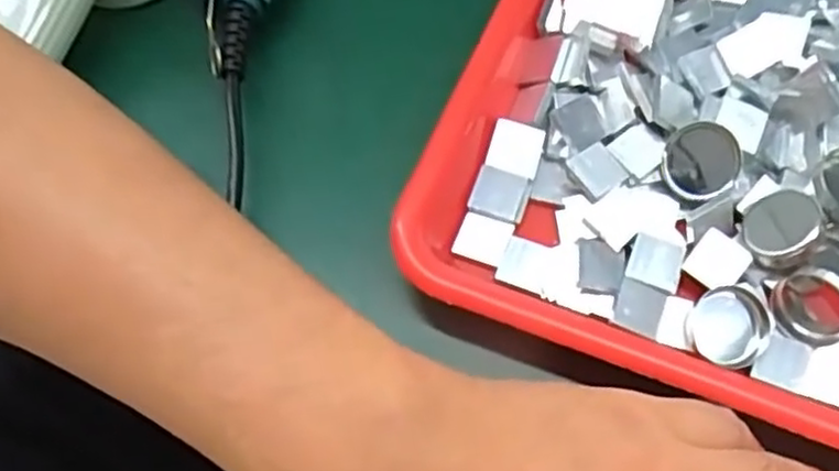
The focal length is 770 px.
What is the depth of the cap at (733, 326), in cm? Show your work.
Opposite edges: (685, 326), (772, 326)
True size ≈ 3.3 cm
Size in the image = 772 - 685 = 87 px
Depth = focal length · true size / size in the image = 770 · 3.3 / 87 = 29.2 cm
